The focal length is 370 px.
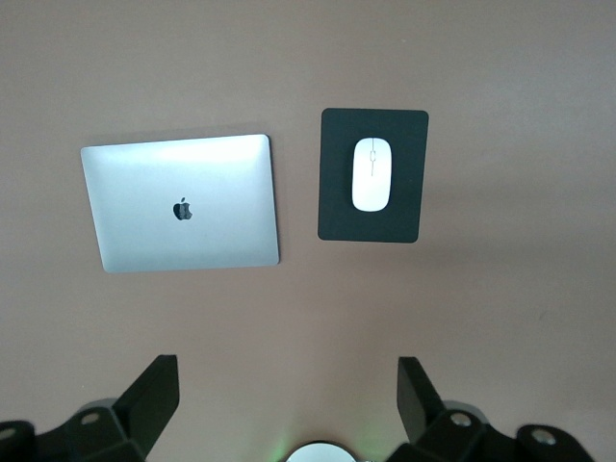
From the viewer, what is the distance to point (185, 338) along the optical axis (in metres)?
0.672

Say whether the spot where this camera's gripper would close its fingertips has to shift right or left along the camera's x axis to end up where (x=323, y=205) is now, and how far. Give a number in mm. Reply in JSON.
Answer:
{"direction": "right", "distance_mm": 31}

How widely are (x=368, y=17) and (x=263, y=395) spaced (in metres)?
0.658

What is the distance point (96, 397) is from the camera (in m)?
0.707

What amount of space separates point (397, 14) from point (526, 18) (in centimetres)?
18.6

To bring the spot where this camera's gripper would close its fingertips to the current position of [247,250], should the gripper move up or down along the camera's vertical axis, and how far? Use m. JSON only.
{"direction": "up", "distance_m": 0.036}

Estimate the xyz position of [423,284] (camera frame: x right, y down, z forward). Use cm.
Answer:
(19.0, 8.4, 63.3)

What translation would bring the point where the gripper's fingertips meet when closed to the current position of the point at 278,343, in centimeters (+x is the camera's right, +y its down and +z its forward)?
(-4.8, 13.1, 50.4)

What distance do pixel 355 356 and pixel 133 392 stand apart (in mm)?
590

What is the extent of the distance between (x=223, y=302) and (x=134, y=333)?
0.589 feet

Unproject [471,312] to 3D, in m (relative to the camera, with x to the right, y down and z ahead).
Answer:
(0.276, 0.133, 0.641)

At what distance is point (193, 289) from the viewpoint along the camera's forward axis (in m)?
0.649

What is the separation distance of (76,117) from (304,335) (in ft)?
1.705

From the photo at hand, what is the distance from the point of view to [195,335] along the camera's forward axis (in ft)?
2.197

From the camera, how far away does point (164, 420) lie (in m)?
0.135

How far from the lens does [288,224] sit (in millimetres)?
617

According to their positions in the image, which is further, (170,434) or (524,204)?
(170,434)

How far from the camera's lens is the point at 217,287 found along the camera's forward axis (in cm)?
64.7

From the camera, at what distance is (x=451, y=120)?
571mm

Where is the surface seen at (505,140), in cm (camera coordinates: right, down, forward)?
(30.2, -14.8, 57.5)

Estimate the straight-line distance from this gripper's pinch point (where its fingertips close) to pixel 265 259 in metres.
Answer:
0.466

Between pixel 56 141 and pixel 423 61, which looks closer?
pixel 423 61

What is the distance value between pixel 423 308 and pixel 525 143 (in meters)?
0.310

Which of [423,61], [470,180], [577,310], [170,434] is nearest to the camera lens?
[423,61]

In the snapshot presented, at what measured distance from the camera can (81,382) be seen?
0.701 meters

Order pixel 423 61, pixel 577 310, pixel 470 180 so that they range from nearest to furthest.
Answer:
pixel 423 61, pixel 470 180, pixel 577 310

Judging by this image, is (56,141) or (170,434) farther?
(170,434)
